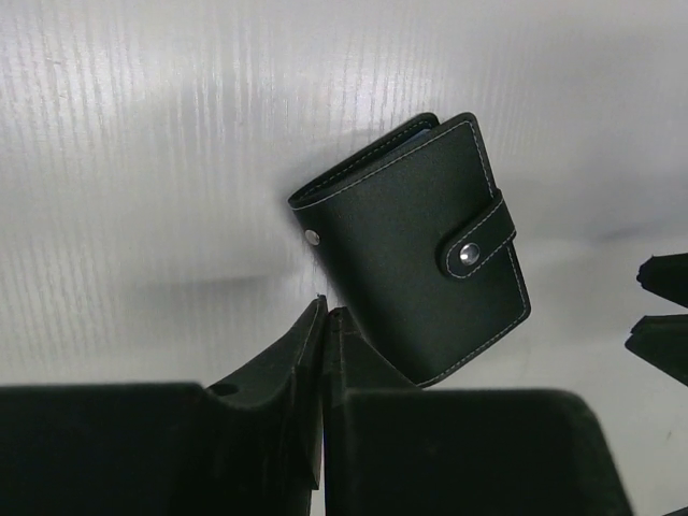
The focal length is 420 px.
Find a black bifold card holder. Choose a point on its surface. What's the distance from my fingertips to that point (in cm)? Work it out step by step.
Where the fingertips would meet: at (328, 316), depth ≈ 14.9 cm
Black bifold card holder: at (406, 225), depth ≈ 16.4 cm
Forward = object depth − fingertip depth = 16.4 − 14.9 = 1.5 cm
Right of the fingertips ≈ 3.0 cm
Down from the fingertips ≈ -3.4 cm
Distance = √(forward² + right² + down²) = √(1.5² + 3.0² + (-3.4)²) = 4.8 cm
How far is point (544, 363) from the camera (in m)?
0.241
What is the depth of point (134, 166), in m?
0.143
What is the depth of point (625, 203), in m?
0.226
